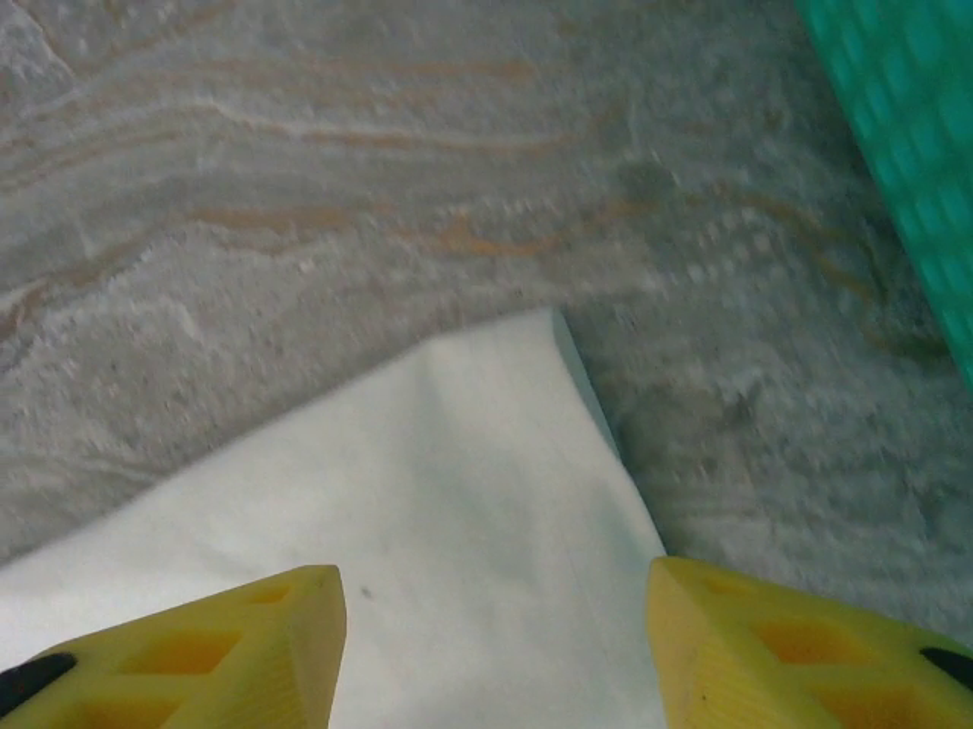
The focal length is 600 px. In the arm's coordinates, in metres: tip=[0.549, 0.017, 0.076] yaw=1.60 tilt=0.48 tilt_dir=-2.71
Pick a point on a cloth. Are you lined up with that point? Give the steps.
Cloth: pixel (464, 489)
Going straight down, the gripper lands at: (538, 508)
Error right in the image ≈ -0.019 m
Error up in the image ≈ 0.004 m
Image right, in the arm's axes = (cos(yaw), sin(yaw)) = (cos(1.60), sin(1.60)) = (-0.029, 1.000)
Image up, in the arm's axes = (-sin(yaw), cos(yaw)) = (-1.000, -0.029)
Move = error right × image right + error up × image up = -0.019 × (-0.029, 1.000) + 0.004 × (-1.000, -0.029) = (-0.003, -0.019) m
Target = tip + move = (0.549, 0.017) + (-0.003, -0.019) = (0.546, -0.002) m
Length of the move = √((-0.003)² + (-0.019)²) = 0.019 m
Lined up (within 0.02 m)? 0.019 < 0.02, so yes
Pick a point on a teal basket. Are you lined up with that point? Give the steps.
Teal basket: pixel (897, 56)
Going straight down, the gripper lands at: (538, 508)
Error right in the image ≈ 0.065 m
Error up in the image ≈ 0.083 m
Image right, in the arm's axes = (cos(yaw), sin(yaw)) = (cos(1.60), sin(1.60)) = (-0.029, 1.000)
Image up, in the arm's axes = (-sin(yaw), cos(yaw)) = (-1.000, -0.029)
Move = error right × image right + error up × image up = 0.065 × (-0.029, 1.000) + 0.083 × (-1.000, -0.029) = (-0.085, 0.063) m
Target = tip + move = (0.549, 0.017) + (-0.085, 0.063) = (0.464, 0.080) m
Length of the move = √((-0.085)² + 0.063²) = 0.106 m
Lined up (within 0.02 m)? 0.106 ≥ 0.02, so no
